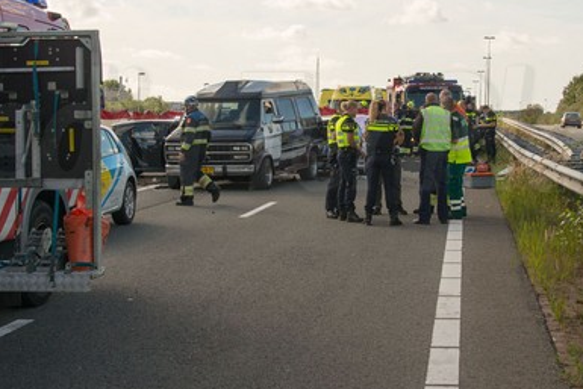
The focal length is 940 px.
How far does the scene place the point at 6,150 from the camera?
25.5ft

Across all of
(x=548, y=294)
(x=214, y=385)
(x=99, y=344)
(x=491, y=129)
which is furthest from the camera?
(x=491, y=129)

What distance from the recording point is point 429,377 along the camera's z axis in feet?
19.7

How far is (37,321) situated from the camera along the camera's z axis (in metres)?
7.85

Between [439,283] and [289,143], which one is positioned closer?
[439,283]

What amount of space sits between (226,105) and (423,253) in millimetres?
10353

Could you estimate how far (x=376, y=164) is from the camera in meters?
14.3

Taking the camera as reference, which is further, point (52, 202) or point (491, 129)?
point (491, 129)

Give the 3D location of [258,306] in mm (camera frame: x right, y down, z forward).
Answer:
(-286, 971, 8251)

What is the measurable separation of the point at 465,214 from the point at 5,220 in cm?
855

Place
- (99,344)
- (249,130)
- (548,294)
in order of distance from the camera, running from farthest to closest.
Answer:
(249,130) > (548,294) > (99,344)

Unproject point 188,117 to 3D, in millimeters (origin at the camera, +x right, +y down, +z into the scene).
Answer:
(-1905, -1436, 17438)

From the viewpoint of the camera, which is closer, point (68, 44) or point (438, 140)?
point (68, 44)

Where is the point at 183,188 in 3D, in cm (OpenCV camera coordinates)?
(-190, -11, 1672)

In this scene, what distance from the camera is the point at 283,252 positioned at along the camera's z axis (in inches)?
445

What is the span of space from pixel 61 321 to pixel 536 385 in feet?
13.0

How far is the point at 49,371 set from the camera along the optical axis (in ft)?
20.9

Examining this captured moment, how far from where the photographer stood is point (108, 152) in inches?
544

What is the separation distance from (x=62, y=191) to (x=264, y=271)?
2.33 metres

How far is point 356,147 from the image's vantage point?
14.9 m

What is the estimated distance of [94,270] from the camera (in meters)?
7.51

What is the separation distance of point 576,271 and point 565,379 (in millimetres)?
3731

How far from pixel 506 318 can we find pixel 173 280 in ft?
11.6
